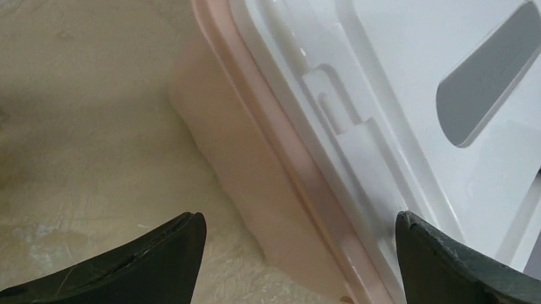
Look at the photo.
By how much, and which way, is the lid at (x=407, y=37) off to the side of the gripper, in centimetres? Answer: right: 4.9
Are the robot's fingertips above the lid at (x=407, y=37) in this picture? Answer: no
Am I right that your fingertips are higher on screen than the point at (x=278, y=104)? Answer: no
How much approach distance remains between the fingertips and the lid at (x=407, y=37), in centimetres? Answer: 7.6
